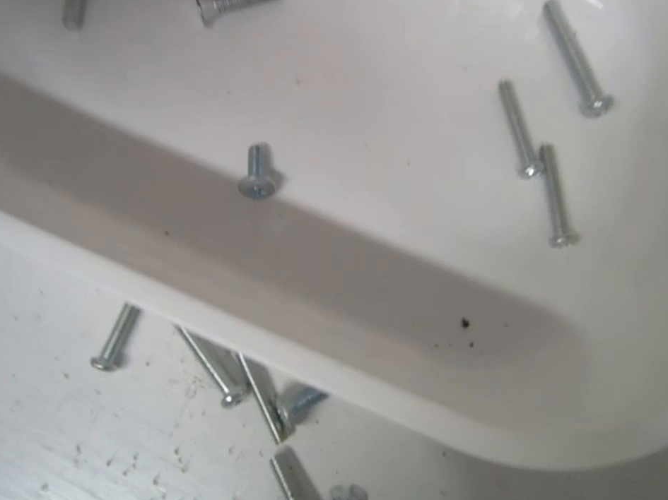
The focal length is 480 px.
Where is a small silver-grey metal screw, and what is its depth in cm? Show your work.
Position in the image: (594, 98)
Endpoints: (543, 9), (602, 114)
Apparent size = √((602 - 543)² + (114 - 9)²) = 120 px
Physical size ≈ 4.3 cm
Depth = focal length × physical size / apparent size = 480 × 4.3 / 120 = 17.2 cm
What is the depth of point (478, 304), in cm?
15.5
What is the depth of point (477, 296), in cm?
15.5
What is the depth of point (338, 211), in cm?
16.1
